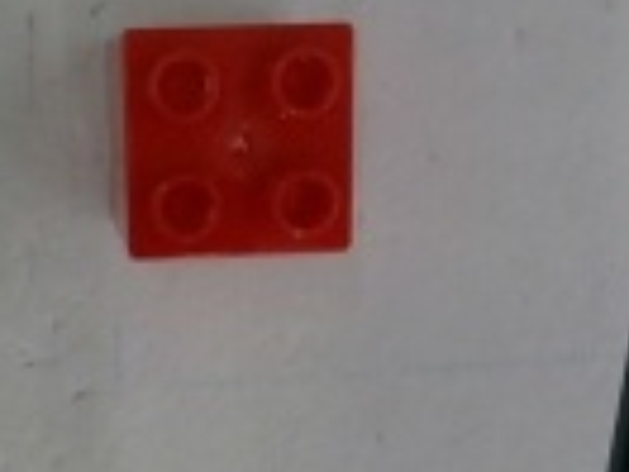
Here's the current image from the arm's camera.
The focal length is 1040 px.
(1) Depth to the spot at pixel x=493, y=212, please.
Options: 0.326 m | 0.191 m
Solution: 0.191 m
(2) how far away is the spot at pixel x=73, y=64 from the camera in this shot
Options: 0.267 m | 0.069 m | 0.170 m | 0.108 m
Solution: 0.170 m
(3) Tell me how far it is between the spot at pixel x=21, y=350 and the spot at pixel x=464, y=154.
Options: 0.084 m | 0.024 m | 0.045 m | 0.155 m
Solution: 0.084 m
